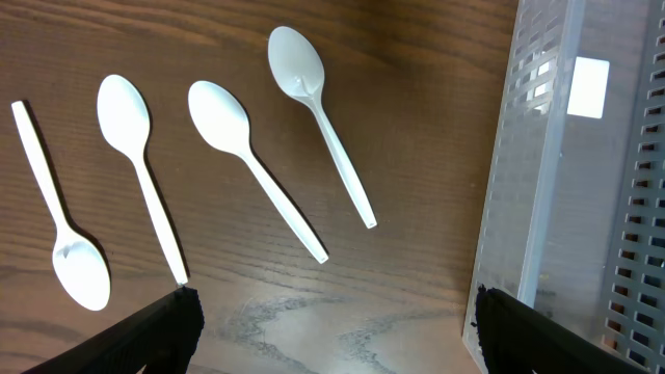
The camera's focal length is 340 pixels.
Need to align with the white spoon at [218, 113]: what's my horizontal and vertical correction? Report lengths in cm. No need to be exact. left by 9 cm and up by 1 cm
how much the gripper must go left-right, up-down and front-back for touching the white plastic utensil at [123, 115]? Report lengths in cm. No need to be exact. left by 16 cm, up by 1 cm and forward by 18 cm
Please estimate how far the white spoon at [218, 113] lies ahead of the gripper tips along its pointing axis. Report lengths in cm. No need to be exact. about 18 cm
